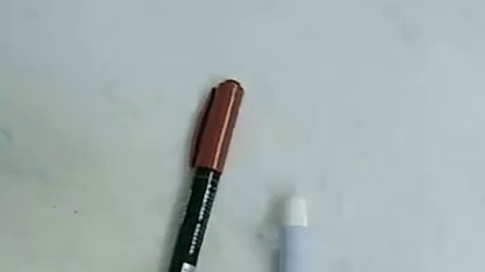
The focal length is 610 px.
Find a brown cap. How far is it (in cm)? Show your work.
Position in the image: (217, 119)
Edges: (205, 167), (228, 80)
Apparent size = sqrt((228 - 205)**2 + (167 - 80)**2) = 90 px
Physical size ~ 3.9 cm
Distance from the camera = focal length * physical size / apparent size = 610 * 3.9 / 90 = 26.4 cm
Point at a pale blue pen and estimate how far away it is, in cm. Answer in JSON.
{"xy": [296, 252], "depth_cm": 25.8}
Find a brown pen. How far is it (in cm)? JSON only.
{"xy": [209, 153], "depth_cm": 25.2}
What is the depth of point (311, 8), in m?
0.29
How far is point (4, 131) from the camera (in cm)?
25.4
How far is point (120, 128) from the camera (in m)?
0.26
